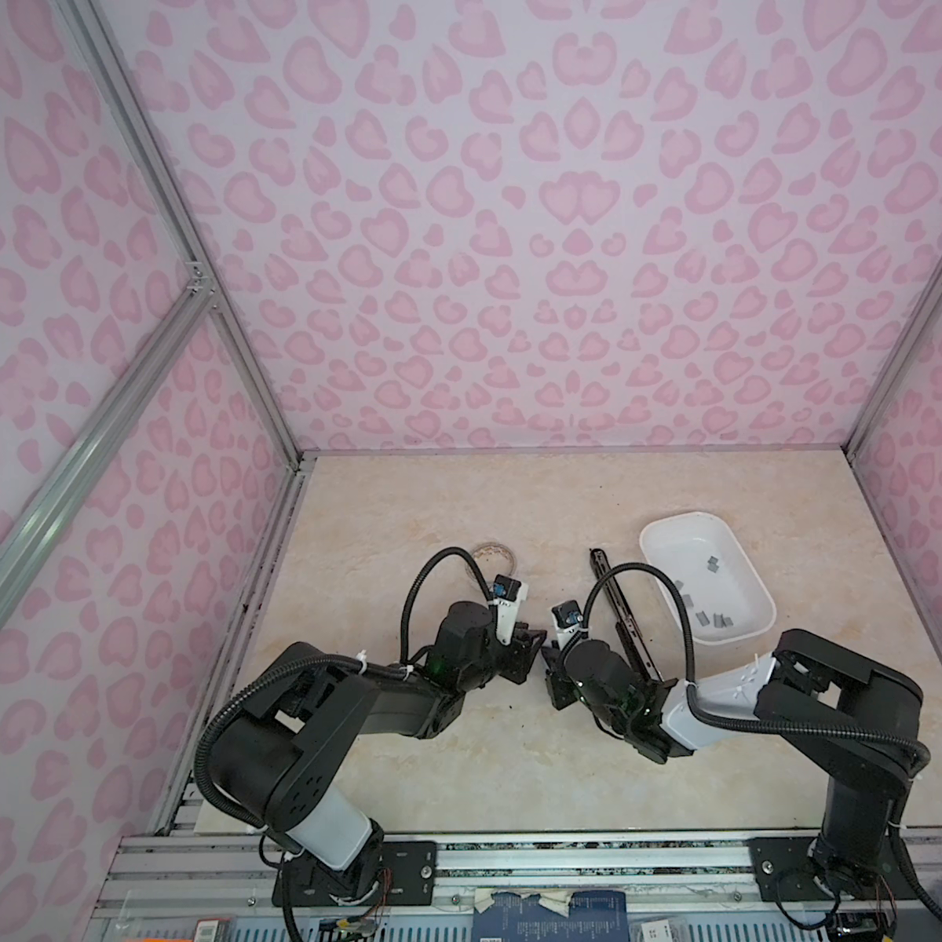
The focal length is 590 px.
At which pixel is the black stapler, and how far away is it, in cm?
(632, 640), 93.3 cm
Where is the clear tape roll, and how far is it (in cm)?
(489, 556), 106.5 cm
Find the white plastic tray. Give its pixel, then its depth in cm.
(724, 596), 100.8 cm
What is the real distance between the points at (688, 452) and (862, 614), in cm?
45.2
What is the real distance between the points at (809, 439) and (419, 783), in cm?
101.0
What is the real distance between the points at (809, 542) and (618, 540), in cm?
35.3
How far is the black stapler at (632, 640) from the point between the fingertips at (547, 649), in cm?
13.7
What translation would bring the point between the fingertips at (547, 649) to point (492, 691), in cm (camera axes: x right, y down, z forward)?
-8.5, 6.5, 0.0
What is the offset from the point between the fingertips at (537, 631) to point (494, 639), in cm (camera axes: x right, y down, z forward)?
-5.9, -1.0, -9.5
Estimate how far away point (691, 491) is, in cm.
117.0
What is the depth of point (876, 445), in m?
1.206
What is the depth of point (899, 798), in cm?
47.4
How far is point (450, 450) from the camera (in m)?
1.263
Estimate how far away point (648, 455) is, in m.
1.233
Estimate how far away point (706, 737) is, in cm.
63.5
